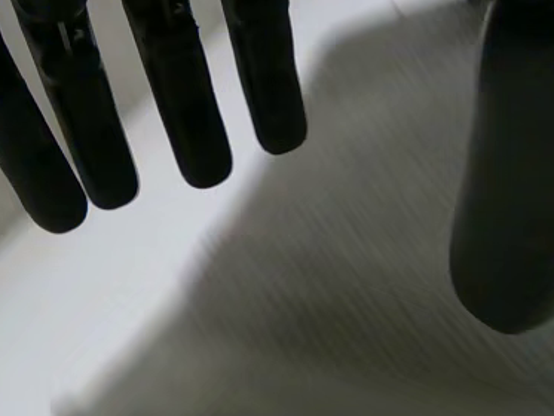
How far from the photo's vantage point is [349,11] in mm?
627

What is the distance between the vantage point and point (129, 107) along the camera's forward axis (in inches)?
29.27

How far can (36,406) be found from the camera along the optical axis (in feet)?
1.046

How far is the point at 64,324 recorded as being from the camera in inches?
15.18

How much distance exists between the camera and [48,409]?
12.14 inches

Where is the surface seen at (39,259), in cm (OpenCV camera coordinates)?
(-22.0, 4.7, 52.4)

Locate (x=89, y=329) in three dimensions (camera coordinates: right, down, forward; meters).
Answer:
(-0.119, 0.077, 0.359)

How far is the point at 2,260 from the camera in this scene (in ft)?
1.929

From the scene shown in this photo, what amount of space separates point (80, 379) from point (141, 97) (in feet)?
1.651

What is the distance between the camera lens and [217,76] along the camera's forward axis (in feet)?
2.292

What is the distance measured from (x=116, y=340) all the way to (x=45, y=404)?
53 mm

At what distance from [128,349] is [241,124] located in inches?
10.97

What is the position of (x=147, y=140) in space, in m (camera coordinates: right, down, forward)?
(-0.140, -0.073, 0.634)

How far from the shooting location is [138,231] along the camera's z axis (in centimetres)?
45.4

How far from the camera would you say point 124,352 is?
0.315 metres
